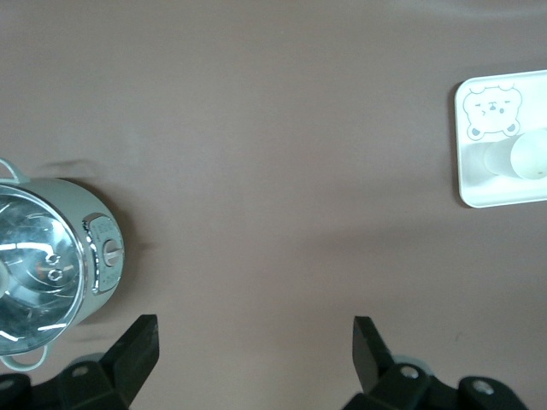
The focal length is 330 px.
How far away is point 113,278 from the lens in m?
0.512

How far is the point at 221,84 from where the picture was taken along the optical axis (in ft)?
1.829

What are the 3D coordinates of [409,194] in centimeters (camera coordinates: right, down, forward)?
(23.5, -2.5, 58.3)

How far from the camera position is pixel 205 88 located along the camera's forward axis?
55.7 centimetres

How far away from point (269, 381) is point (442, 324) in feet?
1.106

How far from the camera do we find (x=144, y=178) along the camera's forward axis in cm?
57.1

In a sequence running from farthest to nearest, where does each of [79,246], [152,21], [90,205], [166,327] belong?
[166,327] > [152,21] > [90,205] > [79,246]

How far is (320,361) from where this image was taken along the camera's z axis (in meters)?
0.611

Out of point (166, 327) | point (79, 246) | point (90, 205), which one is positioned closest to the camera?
point (79, 246)

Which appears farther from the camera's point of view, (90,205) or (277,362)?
(277,362)

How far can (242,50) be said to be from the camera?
1.811 ft

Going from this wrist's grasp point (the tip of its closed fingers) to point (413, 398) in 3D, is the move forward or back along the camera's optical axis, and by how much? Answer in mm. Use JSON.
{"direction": "back", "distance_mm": 72}

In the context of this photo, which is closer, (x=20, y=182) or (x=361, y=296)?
(x=20, y=182)

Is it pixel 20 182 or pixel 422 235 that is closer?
pixel 20 182

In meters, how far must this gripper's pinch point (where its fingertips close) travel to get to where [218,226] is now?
0.429

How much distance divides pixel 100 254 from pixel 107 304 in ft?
0.555

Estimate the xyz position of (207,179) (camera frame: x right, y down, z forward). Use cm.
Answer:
(-11.9, -5.0, 57.3)

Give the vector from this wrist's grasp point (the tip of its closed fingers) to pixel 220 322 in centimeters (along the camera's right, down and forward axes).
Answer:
(-9.2, 14.4, 43.5)

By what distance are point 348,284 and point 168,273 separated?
0.322 m

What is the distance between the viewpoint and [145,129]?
0.563m

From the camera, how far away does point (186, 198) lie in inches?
22.67

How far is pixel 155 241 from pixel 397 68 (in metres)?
0.512

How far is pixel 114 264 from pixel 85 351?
0.225 m

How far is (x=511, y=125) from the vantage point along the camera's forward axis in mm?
571

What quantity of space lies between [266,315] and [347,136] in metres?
0.350

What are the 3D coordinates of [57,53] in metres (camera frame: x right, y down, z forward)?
(-0.364, -0.259, 0.547)

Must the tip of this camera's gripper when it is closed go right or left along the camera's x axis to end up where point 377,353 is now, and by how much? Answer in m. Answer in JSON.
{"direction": "right", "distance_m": 0.047}
